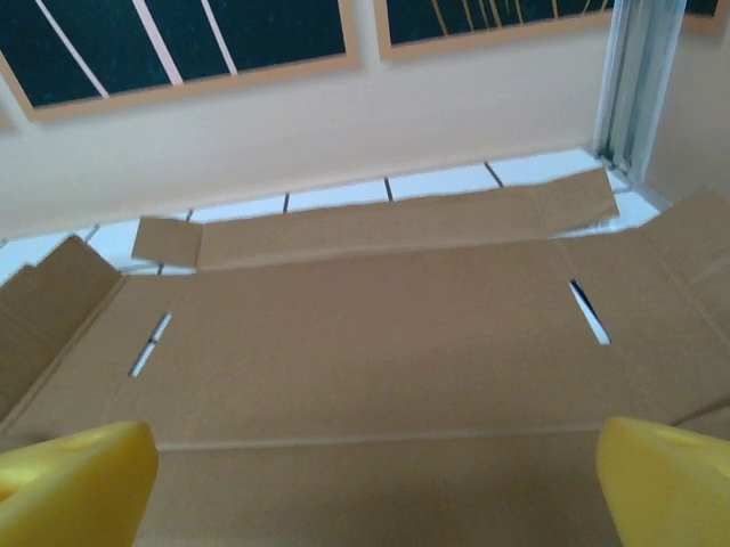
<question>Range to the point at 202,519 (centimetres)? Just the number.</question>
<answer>19.6</answer>
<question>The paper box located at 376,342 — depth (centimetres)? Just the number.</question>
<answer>26.9</answer>
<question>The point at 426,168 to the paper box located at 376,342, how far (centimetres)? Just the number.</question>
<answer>26.9</answer>
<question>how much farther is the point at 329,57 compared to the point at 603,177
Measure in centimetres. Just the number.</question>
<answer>10.2</answer>
